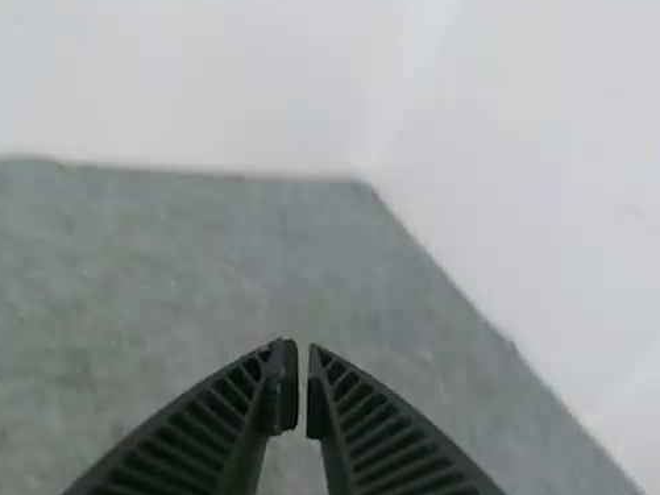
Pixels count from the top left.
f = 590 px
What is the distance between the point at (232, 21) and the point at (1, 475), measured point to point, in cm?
42.7 centimetres
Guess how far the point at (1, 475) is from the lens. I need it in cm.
32.8 centimetres
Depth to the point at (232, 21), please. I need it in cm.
57.1 centimetres
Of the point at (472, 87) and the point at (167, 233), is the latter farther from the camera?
no
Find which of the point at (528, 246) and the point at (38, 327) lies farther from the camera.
the point at (528, 246)
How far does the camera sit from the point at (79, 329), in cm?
42.5 centimetres
